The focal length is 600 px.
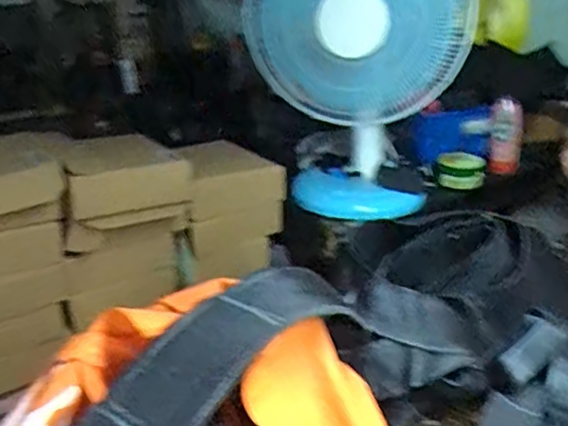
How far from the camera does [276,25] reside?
1155 mm

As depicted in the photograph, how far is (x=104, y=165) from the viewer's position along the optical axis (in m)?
1.071

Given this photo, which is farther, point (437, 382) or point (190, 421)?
point (437, 382)

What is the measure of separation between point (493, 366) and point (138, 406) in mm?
371

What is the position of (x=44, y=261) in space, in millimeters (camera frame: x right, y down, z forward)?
(-387, 79, 967)

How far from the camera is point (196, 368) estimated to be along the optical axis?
0.380 m

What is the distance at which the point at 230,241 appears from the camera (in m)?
1.211

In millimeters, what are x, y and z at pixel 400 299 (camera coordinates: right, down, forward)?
(112, 84, 574)

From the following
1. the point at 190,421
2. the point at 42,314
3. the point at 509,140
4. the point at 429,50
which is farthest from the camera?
the point at 509,140

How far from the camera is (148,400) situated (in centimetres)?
36.9

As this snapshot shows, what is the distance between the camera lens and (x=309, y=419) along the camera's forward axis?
1.341ft

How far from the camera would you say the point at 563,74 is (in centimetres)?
146.8

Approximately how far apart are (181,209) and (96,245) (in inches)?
6.28

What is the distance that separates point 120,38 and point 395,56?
140.0cm

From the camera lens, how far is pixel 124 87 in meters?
2.204

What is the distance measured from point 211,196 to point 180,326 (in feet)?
2.398

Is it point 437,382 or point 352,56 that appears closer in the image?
point 437,382

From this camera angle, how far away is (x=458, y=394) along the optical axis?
592 mm

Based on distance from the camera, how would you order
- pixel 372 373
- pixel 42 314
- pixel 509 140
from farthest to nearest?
1. pixel 509 140
2. pixel 42 314
3. pixel 372 373

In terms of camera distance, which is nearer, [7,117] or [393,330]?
[393,330]

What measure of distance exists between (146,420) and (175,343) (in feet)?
0.188

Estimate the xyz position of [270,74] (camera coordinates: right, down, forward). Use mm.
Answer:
(-29, -287, 1232)

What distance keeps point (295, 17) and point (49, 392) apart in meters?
0.904
